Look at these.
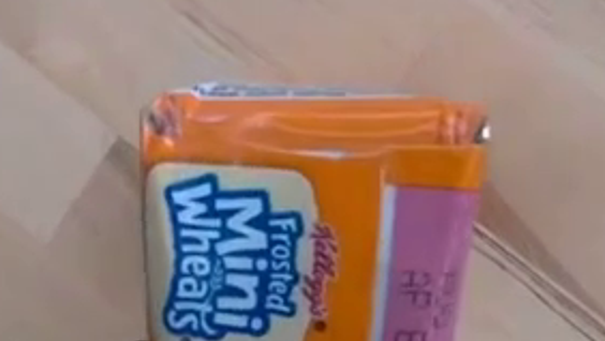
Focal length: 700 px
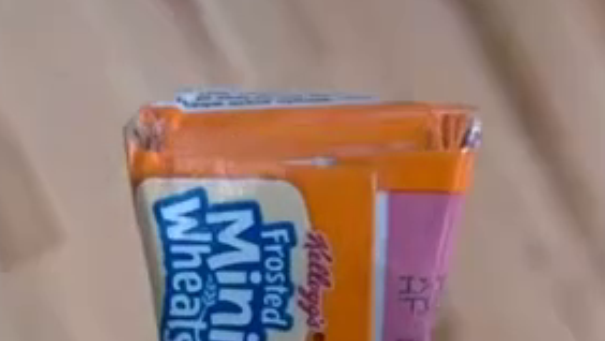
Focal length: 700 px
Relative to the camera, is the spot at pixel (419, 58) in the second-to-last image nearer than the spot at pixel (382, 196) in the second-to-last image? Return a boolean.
false
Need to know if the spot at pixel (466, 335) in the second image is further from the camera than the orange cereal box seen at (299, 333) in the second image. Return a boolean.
true
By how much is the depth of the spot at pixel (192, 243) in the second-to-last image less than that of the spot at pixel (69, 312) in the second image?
19.8 cm
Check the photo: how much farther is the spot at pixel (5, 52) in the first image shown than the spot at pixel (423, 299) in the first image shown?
12.8 cm
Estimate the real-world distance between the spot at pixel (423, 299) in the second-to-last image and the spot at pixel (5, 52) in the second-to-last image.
17.4 cm
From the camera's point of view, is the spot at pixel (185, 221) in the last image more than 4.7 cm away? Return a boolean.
true
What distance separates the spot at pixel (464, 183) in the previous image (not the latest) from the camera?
8.2 cm
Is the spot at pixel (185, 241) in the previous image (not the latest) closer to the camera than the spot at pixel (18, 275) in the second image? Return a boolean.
true
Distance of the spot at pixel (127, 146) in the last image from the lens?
8.1 cm
